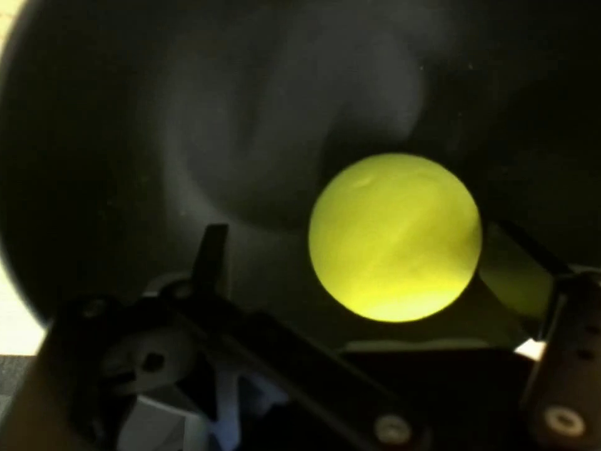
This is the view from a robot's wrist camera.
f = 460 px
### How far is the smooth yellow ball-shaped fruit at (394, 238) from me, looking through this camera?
14.2 centimeters.

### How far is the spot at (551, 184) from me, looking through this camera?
16.6 centimeters.

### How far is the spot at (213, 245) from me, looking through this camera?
13.7 centimeters.

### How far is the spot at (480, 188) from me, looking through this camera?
17.9 centimeters.

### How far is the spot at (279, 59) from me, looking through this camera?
15.6 centimeters.

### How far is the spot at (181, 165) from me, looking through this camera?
16.8 centimeters.

